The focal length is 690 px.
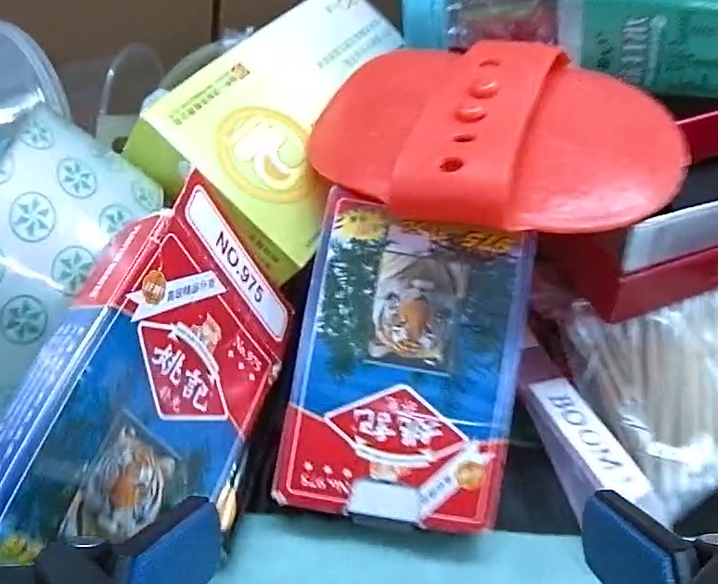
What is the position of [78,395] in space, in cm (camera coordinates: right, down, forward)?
(-5.7, 2.0, 13.1)

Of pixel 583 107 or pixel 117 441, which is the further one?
pixel 583 107

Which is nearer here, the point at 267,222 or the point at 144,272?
the point at 144,272

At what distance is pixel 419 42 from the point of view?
240mm

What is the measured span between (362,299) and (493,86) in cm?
7.2

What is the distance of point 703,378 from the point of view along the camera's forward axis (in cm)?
20.1

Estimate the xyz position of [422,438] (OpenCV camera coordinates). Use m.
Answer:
(0.017, 0.039, 0.180)

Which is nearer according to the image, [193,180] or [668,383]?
[193,180]

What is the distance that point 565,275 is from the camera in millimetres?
219

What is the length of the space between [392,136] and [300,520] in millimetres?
110

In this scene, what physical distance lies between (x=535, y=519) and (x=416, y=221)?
0.094 m

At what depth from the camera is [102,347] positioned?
137 mm

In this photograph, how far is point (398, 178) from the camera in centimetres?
17.2

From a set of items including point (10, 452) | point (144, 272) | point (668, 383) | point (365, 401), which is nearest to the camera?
point (10, 452)

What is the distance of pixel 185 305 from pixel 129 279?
1.9 centimetres

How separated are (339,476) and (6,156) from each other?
0.119 meters

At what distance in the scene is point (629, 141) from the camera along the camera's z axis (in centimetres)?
18.6

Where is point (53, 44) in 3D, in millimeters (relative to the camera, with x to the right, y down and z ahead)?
(-146, -119, 292)

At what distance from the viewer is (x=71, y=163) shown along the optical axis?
0.547ft

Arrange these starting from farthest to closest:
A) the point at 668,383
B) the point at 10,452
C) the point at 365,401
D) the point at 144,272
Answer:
1. the point at 668,383
2. the point at 365,401
3. the point at 144,272
4. the point at 10,452

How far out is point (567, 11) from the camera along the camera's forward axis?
0.699ft

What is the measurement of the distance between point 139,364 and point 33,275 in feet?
0.121

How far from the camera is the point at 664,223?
0.187 metres
